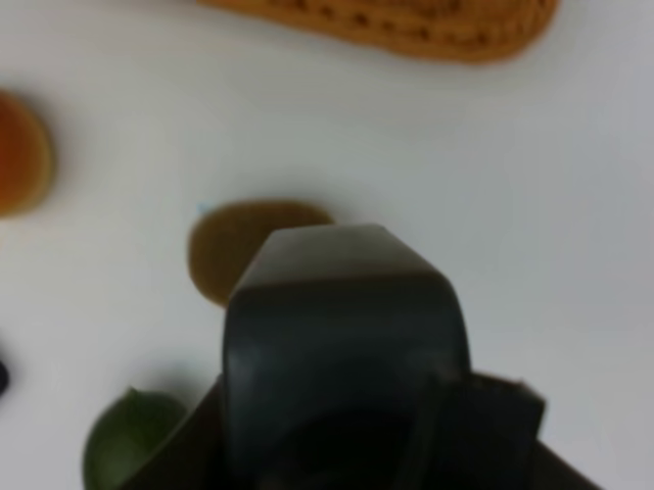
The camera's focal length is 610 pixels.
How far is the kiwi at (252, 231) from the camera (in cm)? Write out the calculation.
True span ≈ 6.1 cm
Endpoints: (192, 278), (293, 201)
Span in pixels = √((293 − 192)² + (278 − 201)²) = 127 px
Depth = focal length × true span / span in pixels = 610 × 6.1 / 127 = 29.3 cm
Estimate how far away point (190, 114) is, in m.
0.328
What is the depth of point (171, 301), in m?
0.332
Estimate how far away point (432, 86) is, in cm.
32.4
